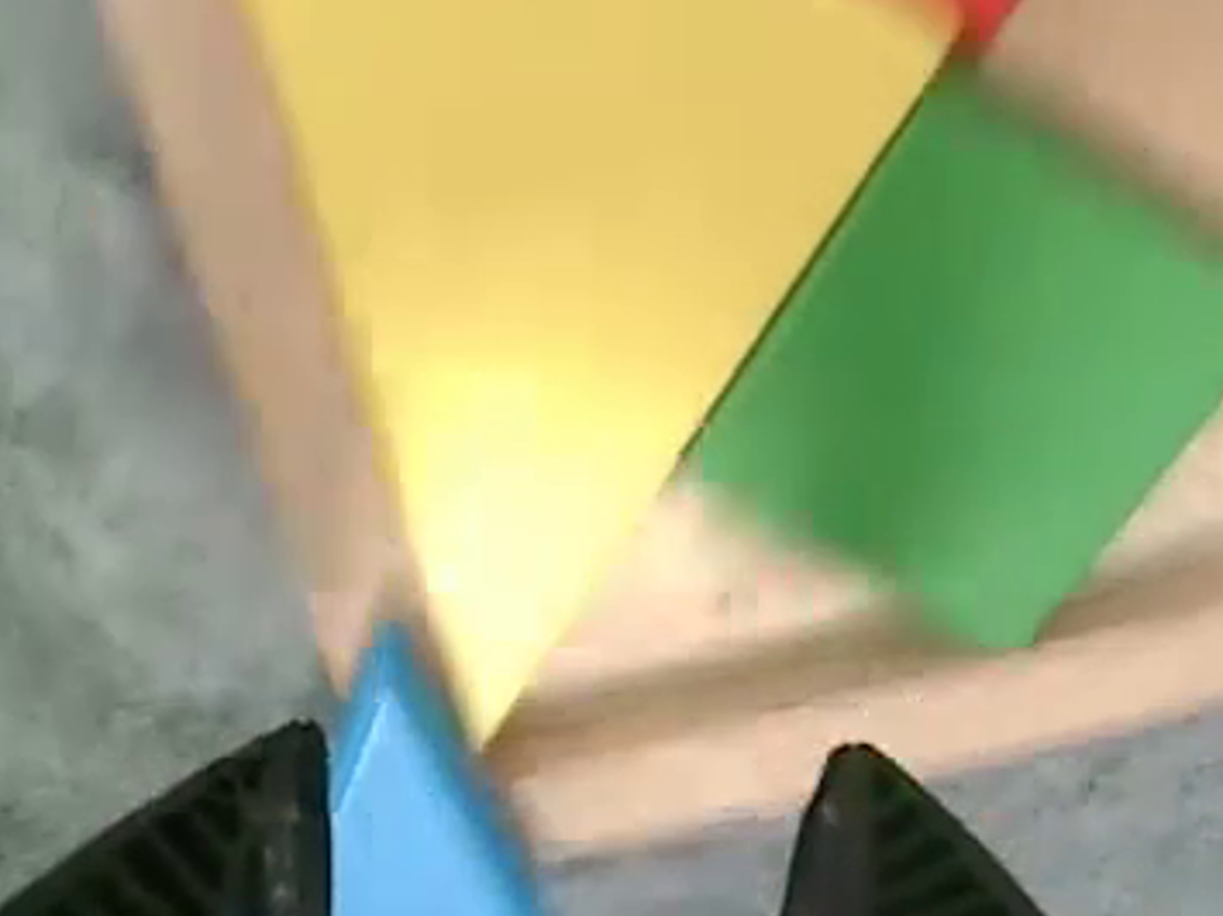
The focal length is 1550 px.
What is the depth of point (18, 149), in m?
0.128
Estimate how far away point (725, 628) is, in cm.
14.6
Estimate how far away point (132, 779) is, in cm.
15.5
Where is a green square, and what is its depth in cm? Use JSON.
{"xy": [1014, 332], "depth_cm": 12.4}
